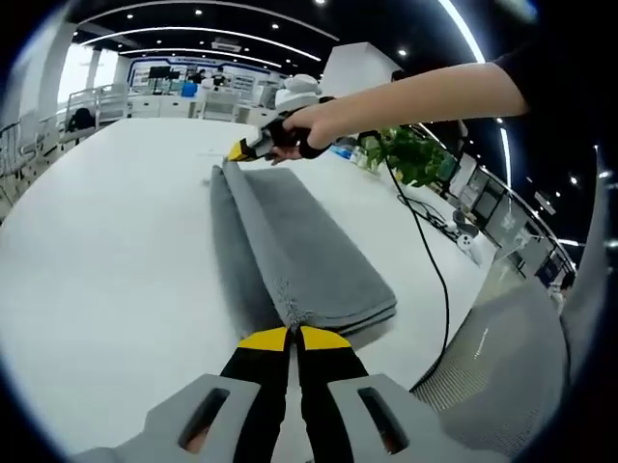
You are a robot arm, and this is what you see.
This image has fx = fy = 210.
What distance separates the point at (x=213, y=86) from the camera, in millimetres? 2436 mm
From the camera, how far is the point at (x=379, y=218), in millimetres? 476 mm
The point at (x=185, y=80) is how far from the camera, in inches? 145.3 in
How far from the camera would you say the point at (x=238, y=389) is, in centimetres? 5.1 cm
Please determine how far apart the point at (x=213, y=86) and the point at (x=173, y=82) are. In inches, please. 117.8 in
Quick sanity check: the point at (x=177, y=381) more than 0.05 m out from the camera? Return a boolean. true
